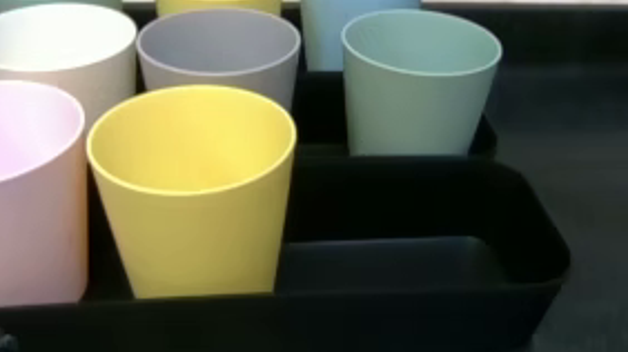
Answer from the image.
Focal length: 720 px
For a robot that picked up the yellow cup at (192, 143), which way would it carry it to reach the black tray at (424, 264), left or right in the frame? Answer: right
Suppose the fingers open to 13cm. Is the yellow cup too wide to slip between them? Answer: nope
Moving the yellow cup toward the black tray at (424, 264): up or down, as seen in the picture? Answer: down
